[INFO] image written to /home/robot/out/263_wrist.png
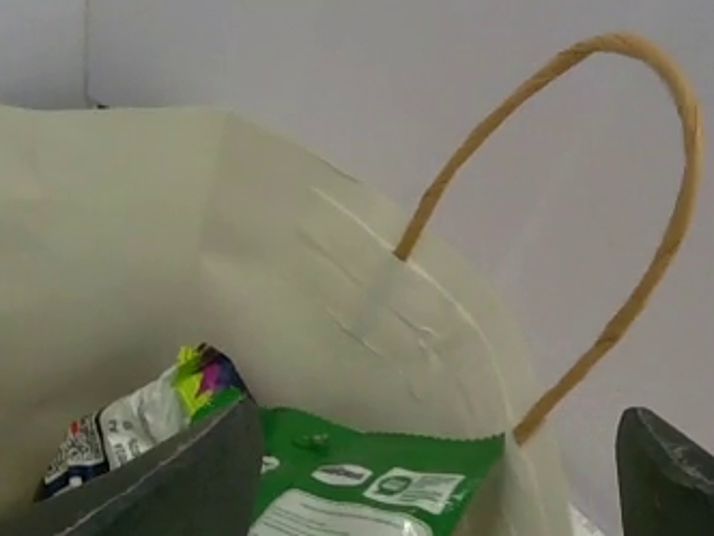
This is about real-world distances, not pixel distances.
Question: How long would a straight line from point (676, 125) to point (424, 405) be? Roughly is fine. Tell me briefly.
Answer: 208 mm or so.

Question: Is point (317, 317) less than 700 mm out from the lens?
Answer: yes

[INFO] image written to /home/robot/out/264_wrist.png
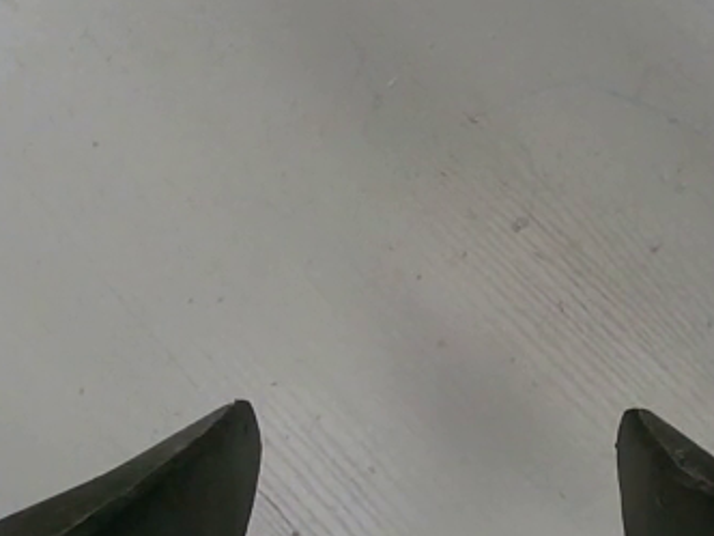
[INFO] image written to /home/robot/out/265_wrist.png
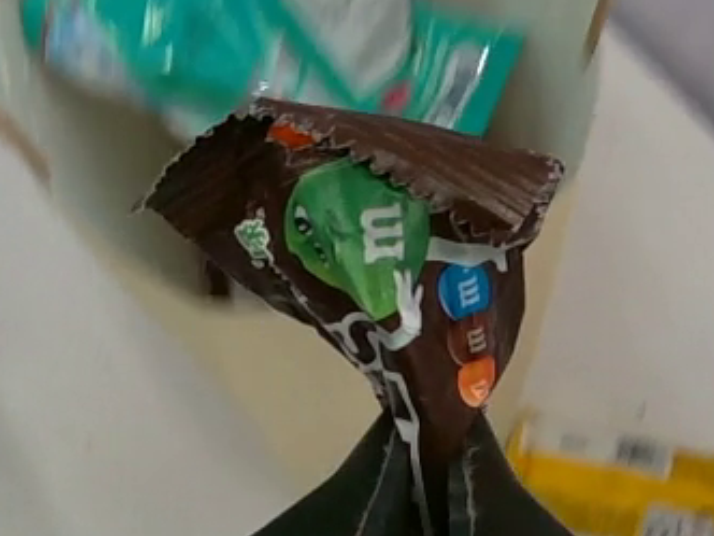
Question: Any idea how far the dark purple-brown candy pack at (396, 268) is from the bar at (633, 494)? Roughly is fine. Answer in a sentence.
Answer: It's about 363 mm.

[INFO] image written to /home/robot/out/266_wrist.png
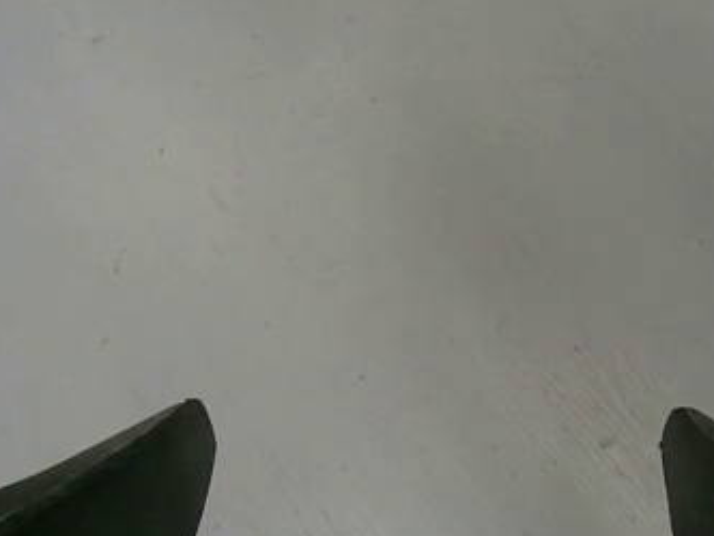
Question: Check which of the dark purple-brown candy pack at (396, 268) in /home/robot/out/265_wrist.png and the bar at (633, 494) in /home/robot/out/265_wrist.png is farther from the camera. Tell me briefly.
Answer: Probably the bar.

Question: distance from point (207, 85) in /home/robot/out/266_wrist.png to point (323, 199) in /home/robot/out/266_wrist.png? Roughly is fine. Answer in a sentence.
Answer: They're about 80 mm apart.

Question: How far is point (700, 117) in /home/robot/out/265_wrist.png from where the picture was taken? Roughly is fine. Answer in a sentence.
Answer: It's roughly 558 mm from the lens.

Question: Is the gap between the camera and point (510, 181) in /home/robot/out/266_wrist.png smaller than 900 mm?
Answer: yes

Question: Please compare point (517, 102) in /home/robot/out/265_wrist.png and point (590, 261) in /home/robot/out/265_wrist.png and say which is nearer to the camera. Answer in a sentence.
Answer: Point (517, 102) in /home/robot/out/265_wrist.png is closest.

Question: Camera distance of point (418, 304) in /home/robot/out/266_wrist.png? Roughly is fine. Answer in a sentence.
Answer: Its depth is about 356 mm.

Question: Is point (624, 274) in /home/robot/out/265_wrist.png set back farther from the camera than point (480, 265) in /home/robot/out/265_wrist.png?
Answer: yes

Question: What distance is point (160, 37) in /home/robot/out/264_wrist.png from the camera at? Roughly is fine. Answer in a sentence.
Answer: It's roughly 313 mm from the lens.

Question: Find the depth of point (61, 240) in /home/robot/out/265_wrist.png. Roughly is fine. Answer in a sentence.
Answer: Point (61, 240) in /home/robot/out/265_wrist.png sits about 549 mm away.

